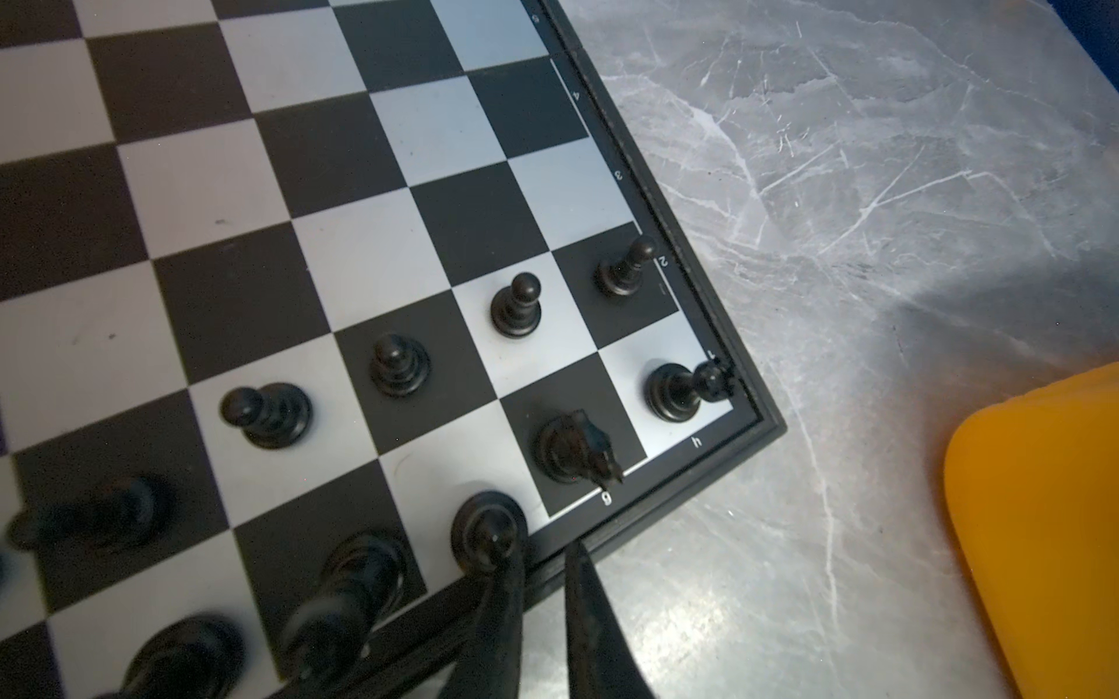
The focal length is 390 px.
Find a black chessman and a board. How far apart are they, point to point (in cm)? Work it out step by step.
Black chessman: at (270, 411), depth: about 9.2 cm
Board: at (285, 178), depth: about 12.1 cm
Offset across the image: about 6.4 cm
Depth offset = 12.1 - 9.2 = 2.9 cm
Distance = sqrt(offset across the image^2 + depth offset^2) = sqrt(6.4^2 + 2.9^2) = 7.0 cm
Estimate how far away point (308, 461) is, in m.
0.103
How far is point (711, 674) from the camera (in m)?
0.131
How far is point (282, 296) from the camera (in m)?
0.112
